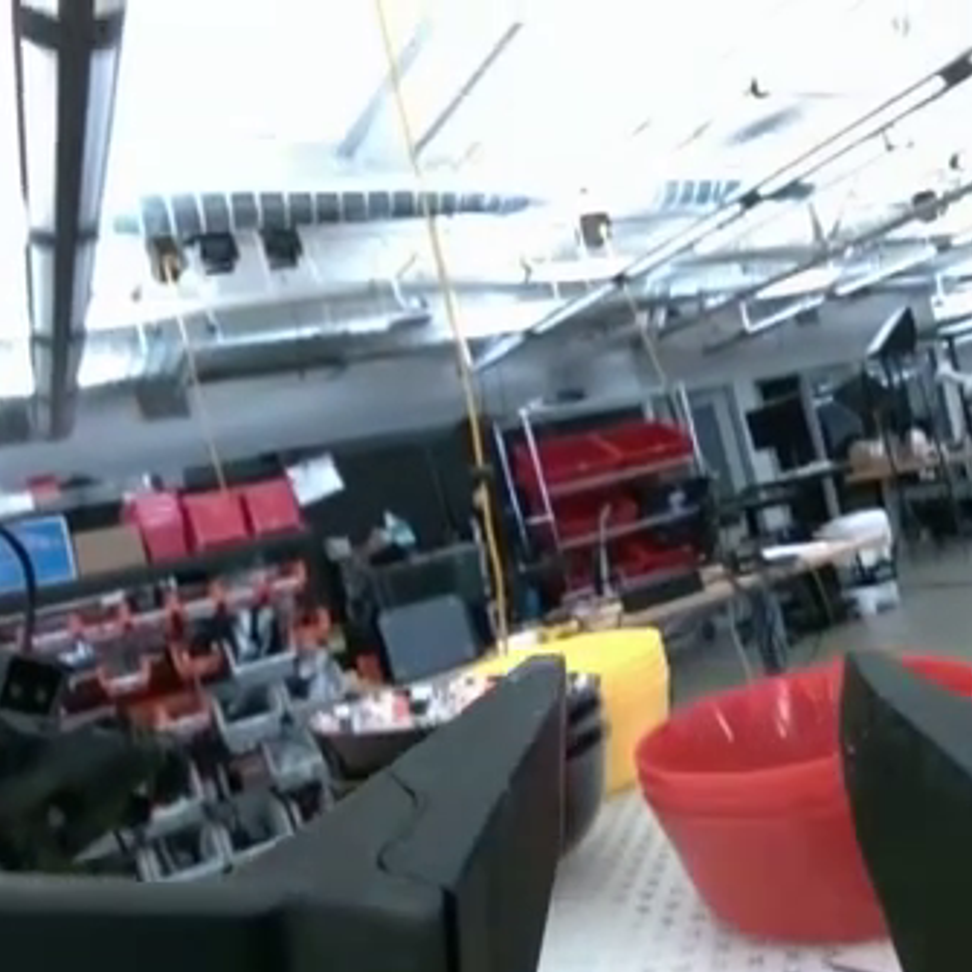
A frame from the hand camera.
- How much further along its pointing direction must the tool tip go to reach the level of the yellow bowl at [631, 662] (mm)? Leave out the unit.
= 326
